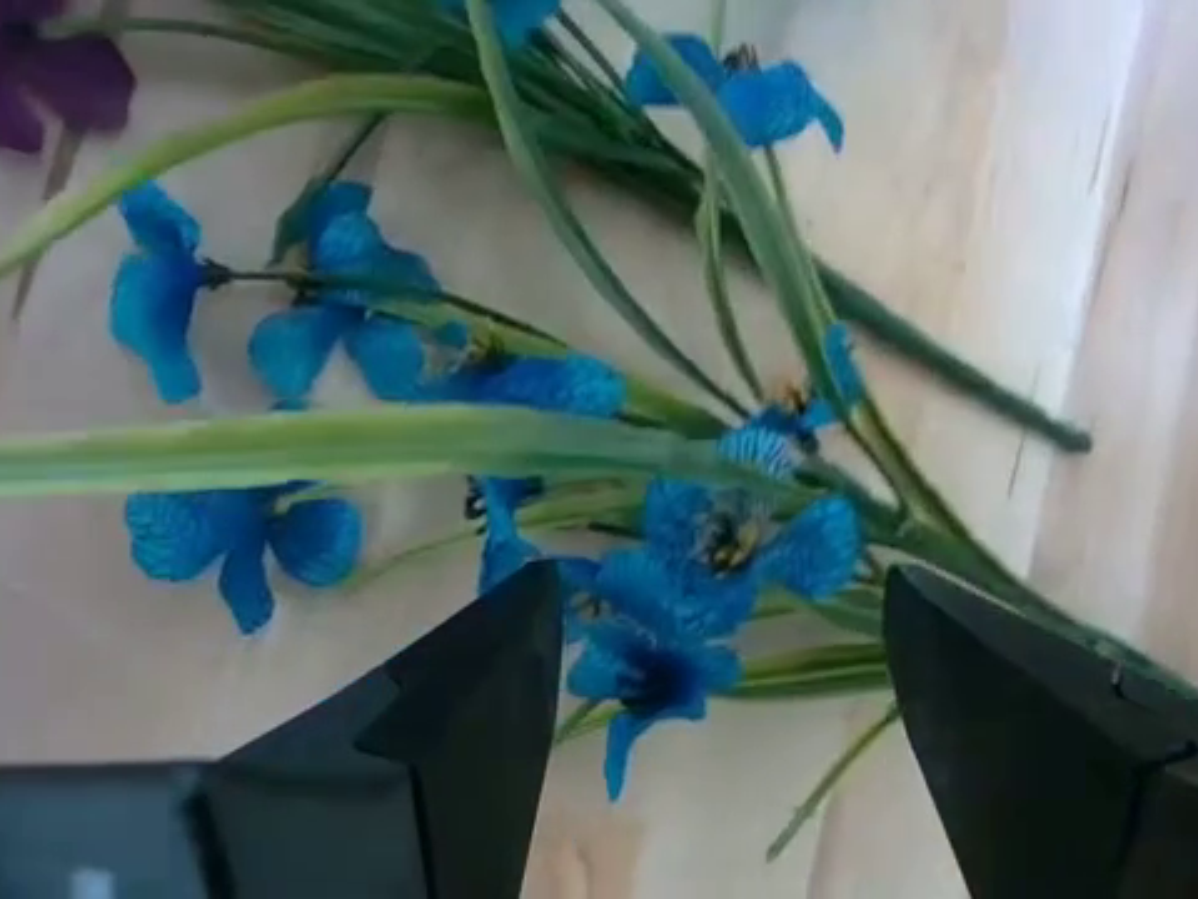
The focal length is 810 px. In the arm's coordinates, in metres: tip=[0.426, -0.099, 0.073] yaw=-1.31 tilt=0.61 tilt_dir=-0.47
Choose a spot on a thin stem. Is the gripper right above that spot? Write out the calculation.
Thin stem: at (864, 745)
Spot straight below the gripper: (548, 571)
Gap right in the image ≈ 0.088 m
Gap up in the image ≈ -0.047 m
Image right, in the arm's axes = (cos(yaw), sin(yaw)) = (cos(-1.31), sin(-1.31)) = (0.258, -0.966)
Image up, in the arm's axes = (-sin(yaw), cos(yaw)) = (0.966, 0.258)
Move = gap right * image right + gap up * image up = 0.088 * (0.258, -0.966) + (-0.047) * (0.966, 0.258) = (-0.023, -0.097) m
Target = tip + move = (0.426, -0.099) + (-0.023, -0.097) = (0.403, -0.196) m
Distance to move = sqrt((-0.023)^2 + (-0.097)^2) = 0.100 m
Lined up (within 0.02 m)? 0.100 >= 0.02, so no
